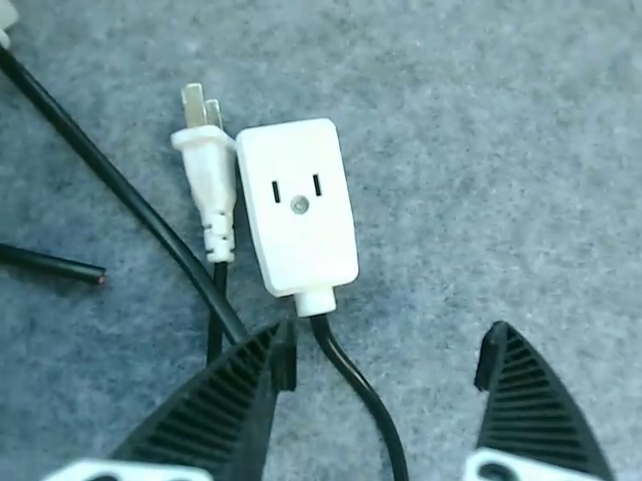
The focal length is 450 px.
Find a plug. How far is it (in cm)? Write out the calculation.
Position in the image: (291, 162)
Endpoints: (283, 123), (318, 313)
Apparent size = sqrt((318 - 283)^2 + (313 - 123)^2) = 193 px
True size ≈ 5.6 cm
Distance from the camera = focal length * true size / apparent size = 450 * 5.6 / 193 = 13.1 cm
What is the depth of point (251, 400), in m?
0.094
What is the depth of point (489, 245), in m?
0.152
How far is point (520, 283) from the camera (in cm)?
15.1
